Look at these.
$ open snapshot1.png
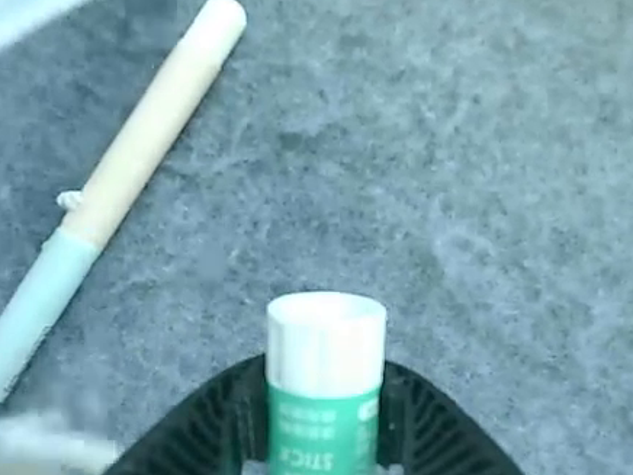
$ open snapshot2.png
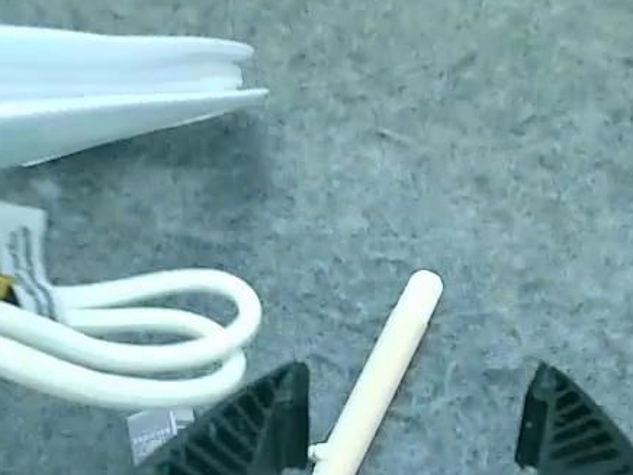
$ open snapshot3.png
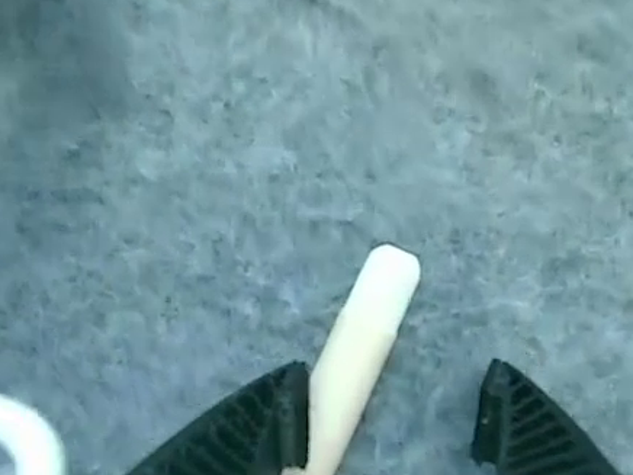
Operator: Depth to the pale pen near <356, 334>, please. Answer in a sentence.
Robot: The camera is 126 millimeters from the pale pen near <356, 334>.
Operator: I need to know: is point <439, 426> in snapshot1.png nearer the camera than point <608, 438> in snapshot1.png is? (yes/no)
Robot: Yes.
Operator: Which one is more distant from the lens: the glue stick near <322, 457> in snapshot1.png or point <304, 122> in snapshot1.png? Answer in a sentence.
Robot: It's point <304, 122> in snapshot1.png.
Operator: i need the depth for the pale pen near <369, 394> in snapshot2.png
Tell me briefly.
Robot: Somewhere near 197 millimeters.
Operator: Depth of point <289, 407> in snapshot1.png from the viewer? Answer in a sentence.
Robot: I'd say 115 millimeters.
